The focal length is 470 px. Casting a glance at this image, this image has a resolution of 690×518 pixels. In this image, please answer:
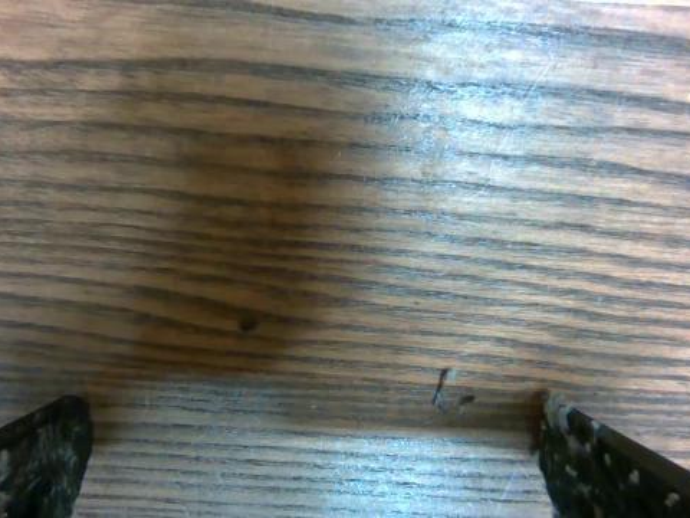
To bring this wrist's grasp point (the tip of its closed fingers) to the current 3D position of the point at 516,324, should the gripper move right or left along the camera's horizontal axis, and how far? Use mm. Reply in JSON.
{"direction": "right", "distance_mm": 39}

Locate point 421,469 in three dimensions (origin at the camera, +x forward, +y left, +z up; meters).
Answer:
(0.098, -0.016, -0.044)

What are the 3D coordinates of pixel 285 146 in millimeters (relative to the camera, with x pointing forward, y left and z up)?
(81, 11, 20)

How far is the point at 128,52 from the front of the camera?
0.076m

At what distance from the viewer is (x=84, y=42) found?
76mm

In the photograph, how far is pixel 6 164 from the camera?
0.080 m

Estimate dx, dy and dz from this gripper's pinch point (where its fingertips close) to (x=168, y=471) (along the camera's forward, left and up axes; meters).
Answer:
(0.000, 0.031, -0.011)

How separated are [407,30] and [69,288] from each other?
3.01 inches

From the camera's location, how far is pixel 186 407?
9.2 cm

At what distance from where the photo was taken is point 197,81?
0.078m

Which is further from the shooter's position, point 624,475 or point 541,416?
point 541,416

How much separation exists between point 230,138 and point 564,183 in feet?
0.196

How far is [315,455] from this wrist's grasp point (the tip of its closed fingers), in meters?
0.007

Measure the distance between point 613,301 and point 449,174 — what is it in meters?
0.040

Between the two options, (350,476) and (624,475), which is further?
(350,476)

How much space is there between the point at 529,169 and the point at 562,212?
10mm

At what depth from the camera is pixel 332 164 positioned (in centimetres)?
8.2

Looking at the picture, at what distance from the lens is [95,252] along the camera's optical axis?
0.084 metres

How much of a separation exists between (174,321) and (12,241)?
3.3 centimetres

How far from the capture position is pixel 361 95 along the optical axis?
8.0 cm

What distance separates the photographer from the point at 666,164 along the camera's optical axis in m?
0.085

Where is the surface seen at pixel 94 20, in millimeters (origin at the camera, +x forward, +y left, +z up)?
(75, 42, 40)

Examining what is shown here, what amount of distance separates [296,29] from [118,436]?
0.281ft
